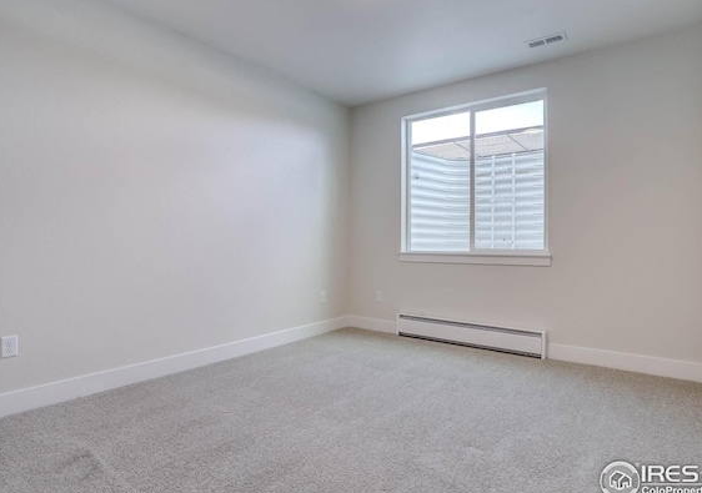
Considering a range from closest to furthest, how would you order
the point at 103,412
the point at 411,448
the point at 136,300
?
the point at 411,448 < the point at 103,412 < the point at 136,300

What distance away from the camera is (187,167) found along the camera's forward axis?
10.2 feet

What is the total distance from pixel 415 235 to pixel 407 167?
0.72m

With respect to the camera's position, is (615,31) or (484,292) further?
(484,292)

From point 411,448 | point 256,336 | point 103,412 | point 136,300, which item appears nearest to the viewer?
point 411,448

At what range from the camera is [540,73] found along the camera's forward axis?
3.49 meters

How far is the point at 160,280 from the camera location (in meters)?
2.93

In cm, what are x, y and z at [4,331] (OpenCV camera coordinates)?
(-188, 46, 222)

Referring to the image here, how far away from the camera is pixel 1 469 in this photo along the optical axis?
1.63 metres

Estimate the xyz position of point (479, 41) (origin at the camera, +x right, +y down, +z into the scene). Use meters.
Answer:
(0.97, -1.54, 3.13)

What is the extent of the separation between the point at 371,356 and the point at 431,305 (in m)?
0.97

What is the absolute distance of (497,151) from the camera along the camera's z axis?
376cm

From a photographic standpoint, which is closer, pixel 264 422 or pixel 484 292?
pixel 264 422

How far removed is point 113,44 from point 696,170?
4.00 metres

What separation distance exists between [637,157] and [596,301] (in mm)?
1116

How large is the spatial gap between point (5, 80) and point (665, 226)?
4242 mm

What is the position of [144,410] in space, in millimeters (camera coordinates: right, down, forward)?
(-1163, 924, 2283)

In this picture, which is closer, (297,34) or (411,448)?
(411,448)

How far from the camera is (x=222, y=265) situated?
3.35 meters

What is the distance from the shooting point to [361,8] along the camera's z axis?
271 centimetres

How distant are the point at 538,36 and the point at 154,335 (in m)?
3.53

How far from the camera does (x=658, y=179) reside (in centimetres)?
296

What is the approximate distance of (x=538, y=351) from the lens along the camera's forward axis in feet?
11.0
